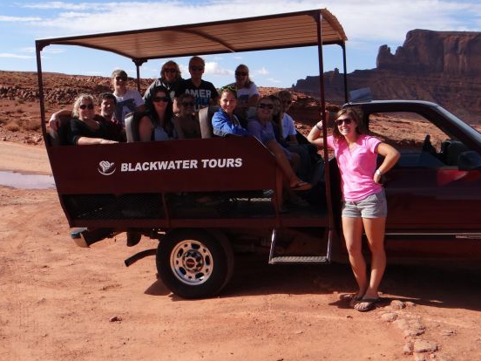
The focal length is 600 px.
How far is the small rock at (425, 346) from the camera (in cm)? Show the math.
Edge pixels: (413, 346), (437, 346)
Actual size ≈ 17.0 cm
Apparent size = 437 - 413 = 24 px
Depth = focal length * actual size / apparent size = 600 * 17.0 / 24 = 425.0 cm
